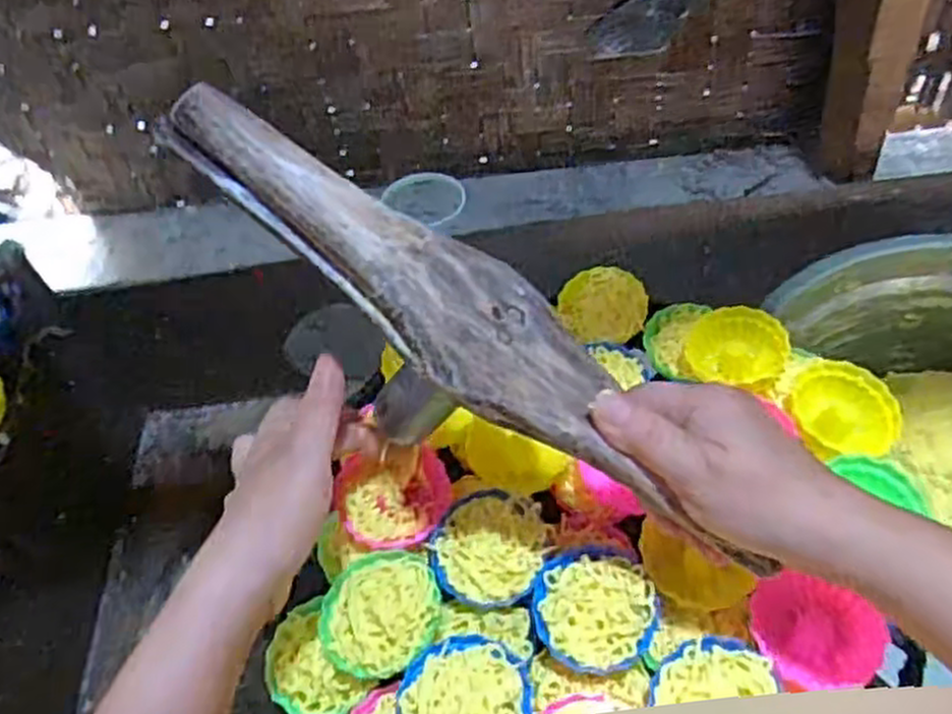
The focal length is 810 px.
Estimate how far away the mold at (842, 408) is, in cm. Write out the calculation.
Edges: (783, 405), (899, 405)
Physical span ≈ 6.7 cm
Span in pixels = 899 − 783 = 116 px
Distance = focal length × physical span ÷ span in pixels = 810 × 6.7 ÷ 116 = 46.8 cm
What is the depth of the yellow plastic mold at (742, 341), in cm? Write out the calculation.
Edges: (682, 346), (791, 346)
Physical span ≈ 6.9 cm
Span in pixels = 791 − 682 = 109 px
Distance = focal length × physical span ÷ span in pixels = 810 × 6.9 ÷ 109 = 51.3 cm
